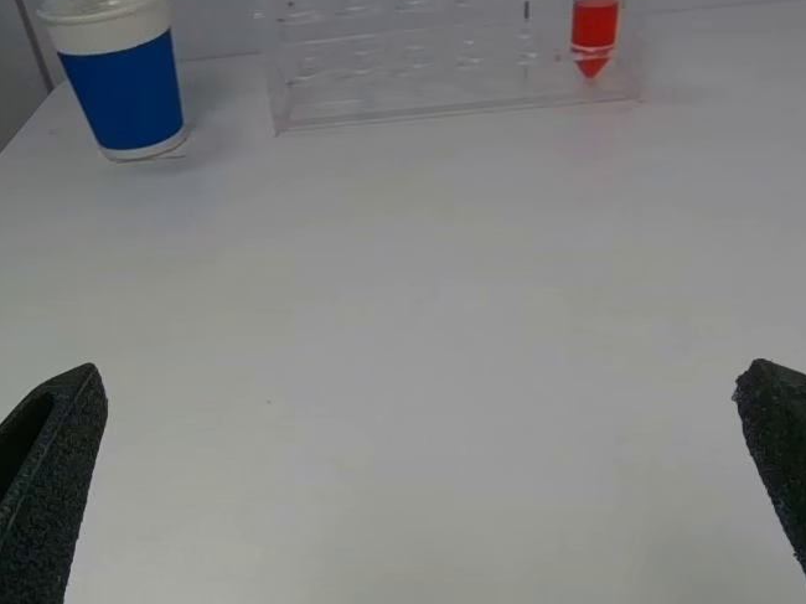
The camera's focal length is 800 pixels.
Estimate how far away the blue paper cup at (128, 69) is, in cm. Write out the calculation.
True size ≈ 6.3 cm
Edges: (69, 78), (173, 63)
Size in the image = √((173 - 69)² + (78 - 63)²) = 105 px
Distance = focal length × true size / size in the image = 800 × 6.3 / 105 = 48.0 cm
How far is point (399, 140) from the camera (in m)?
0.49
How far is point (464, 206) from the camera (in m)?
0.42
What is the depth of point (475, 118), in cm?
50.6
